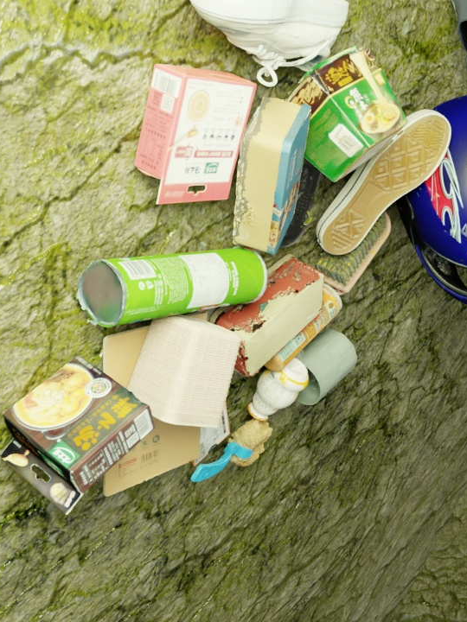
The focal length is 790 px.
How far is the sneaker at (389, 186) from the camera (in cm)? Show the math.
Opposite edges: (445, 117), (321, 248)
Real size across the view ≈ 24.9 cm
Apparent size = √((445 − 321)² + (248 − 117)²) = 180 px
Distance = focal length × real size / apparent size = 790 × 24.9 / 180 = 109.3 cm
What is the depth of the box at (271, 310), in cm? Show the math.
Opposite edges: (234, 364), (323, 280)
Real size across the view ≈ 16.4 cm
Apparent size = √((323 − 234)² + (364 − 280)²) = 122 px
Distance = focal length × real size / apparent size = 790 × 16.4 / 122 = 106.2 cm
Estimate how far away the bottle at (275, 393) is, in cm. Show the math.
Opposite edges: (248, 406), (308, 371)
Real size across the view ≈ 10.5 cm
Apparent size = √((308 − 248)² + (406 − 371)²) = 69 px
Distance = focal length × real size / apparent size = 790 × 10.5 / 69 = 120.2 cm
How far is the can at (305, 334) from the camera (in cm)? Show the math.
Opposite edges: (335, 290), (275, 371)
Real size across the view ≈ 14.6 cm
Apparent size = √((335 − 275)² + (371 − 290)²) = 101 px
Distance = focal length × real size / apparent size = 790 × 14.6 / 101 = 114.2 cm
